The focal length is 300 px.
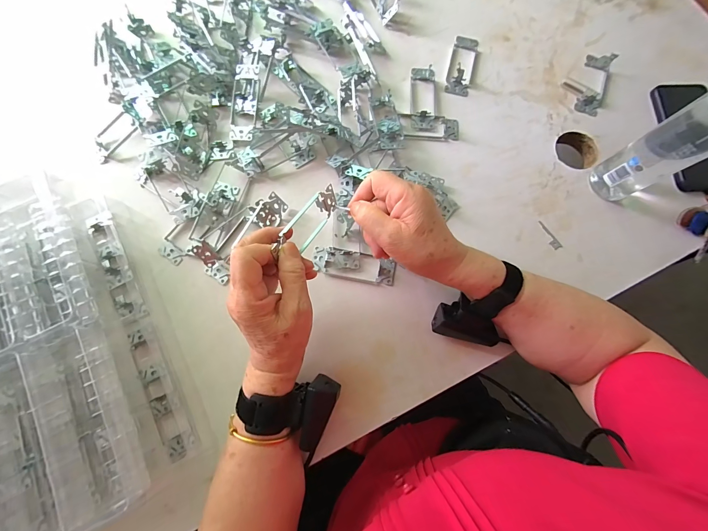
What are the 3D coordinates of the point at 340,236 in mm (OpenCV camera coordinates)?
(-18, -38, 394)

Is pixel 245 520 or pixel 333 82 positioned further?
pixel 333 82

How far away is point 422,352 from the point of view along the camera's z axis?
358 millimetres

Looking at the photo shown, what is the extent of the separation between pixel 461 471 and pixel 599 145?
0.46m

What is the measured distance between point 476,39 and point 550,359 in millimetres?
475

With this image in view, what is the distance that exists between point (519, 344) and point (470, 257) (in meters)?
0.12

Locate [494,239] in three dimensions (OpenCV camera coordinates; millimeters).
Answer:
(183, -34, 391)

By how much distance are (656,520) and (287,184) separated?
17.47 inches

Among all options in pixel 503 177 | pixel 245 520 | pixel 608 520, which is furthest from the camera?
pixel 503 177

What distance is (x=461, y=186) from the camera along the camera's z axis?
1.339 feet

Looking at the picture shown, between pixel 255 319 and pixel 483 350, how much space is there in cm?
26.6

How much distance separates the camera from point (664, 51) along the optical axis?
18.07 inches

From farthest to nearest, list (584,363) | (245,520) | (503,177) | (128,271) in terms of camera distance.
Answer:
(503,177)
(128,271)
(584,363)
(245,520)

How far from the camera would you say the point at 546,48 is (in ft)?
1.52

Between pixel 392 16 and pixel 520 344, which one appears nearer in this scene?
pixel 520 344

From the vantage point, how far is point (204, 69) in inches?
16.82

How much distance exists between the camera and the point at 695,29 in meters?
0.46

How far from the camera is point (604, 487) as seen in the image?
207mm

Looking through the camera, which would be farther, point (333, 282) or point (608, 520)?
point (333, 282)

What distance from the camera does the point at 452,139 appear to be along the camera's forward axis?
1.401 feet

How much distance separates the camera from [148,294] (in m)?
0.38

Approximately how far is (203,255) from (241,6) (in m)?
0.40

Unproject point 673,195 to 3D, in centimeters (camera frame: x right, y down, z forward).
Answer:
(43.0, -9.4, 40.2)
